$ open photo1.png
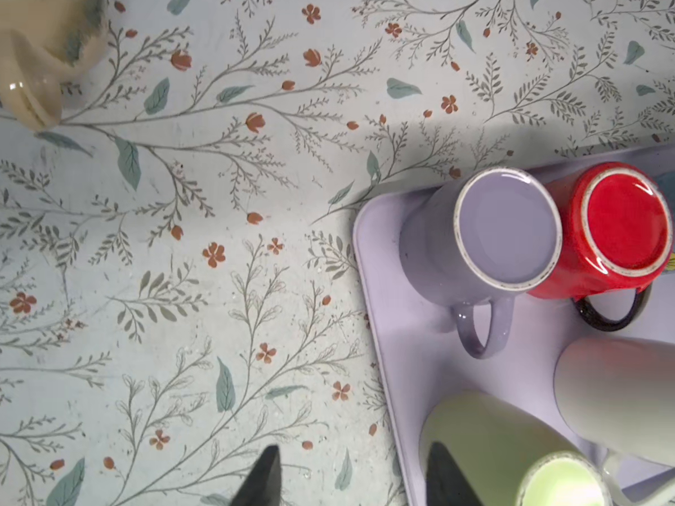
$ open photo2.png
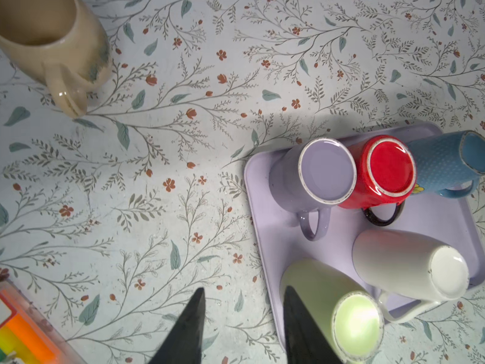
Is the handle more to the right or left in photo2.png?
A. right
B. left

B

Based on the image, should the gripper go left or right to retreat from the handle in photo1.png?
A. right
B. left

A

